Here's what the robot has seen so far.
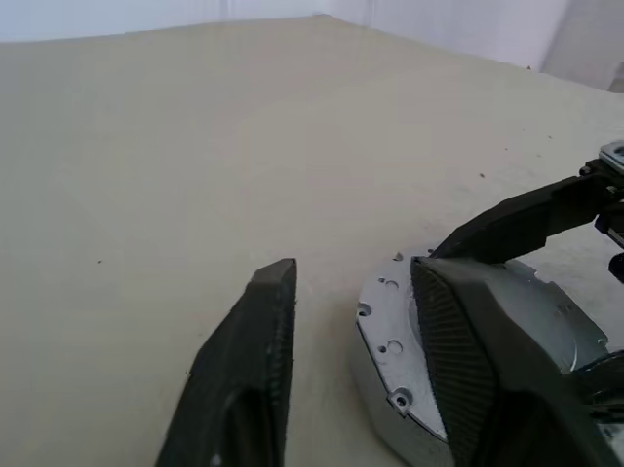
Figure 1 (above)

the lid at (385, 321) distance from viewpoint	13.1 cm
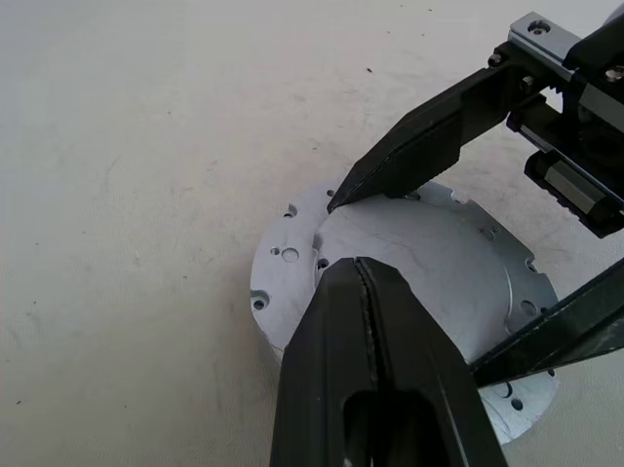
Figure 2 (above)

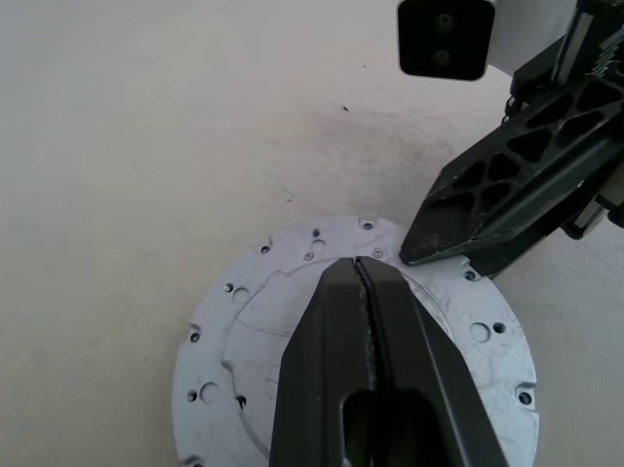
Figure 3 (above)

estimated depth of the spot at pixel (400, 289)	7.3 cm
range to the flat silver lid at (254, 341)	10.5 cm
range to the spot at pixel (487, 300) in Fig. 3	10.6 cm
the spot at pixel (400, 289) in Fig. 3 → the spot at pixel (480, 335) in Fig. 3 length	4.3 cm
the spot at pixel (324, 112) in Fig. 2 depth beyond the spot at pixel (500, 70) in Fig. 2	9.7 cm
